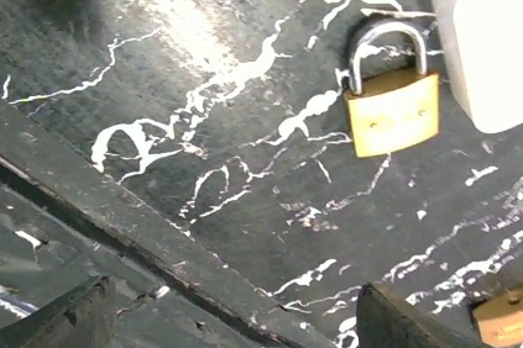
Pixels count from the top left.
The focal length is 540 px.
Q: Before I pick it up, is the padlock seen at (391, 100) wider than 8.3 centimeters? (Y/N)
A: N
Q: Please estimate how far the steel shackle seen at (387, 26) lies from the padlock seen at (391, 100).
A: 2.9 centimeters
